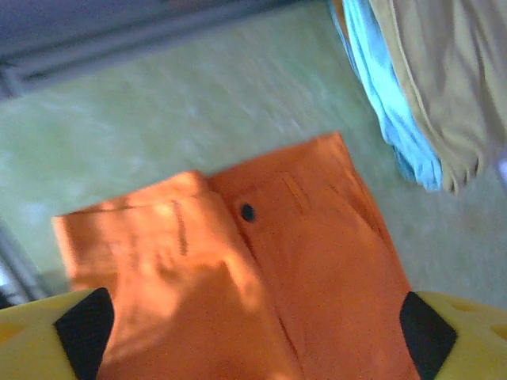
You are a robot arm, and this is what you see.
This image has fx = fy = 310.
In the photo, do the fingertips sit to the right or to the left of the orange cloth at pixel (291, 292)?
[A] right
[B] left
Answer: [B] left
The light blue cloth at pixel (420, 165) stays where it is. Does the tan cloth at pixel (447, 47) need to move up or down in the image to get there?
[A] down
[B] up
Answer: [A] down
Taking the orange cloth at pixel (291, 292) as the reference point, is the tan cloth at pixel (447, 47) to the right or to the left in the picture?
[A] left
[B] right
Answer: [B] right
Does the claw lie to the left of the light blue cloth at pixel (420, 165) here?
[A] No
[B] Yes
Answer: [B] Yes
If you start at the light blue cloth at pixel (420, 165) and move toward the orange cloth at pixel (291, 292) in the picture, do you go down or up?
[A] down
[B] up
Answer: [A] down
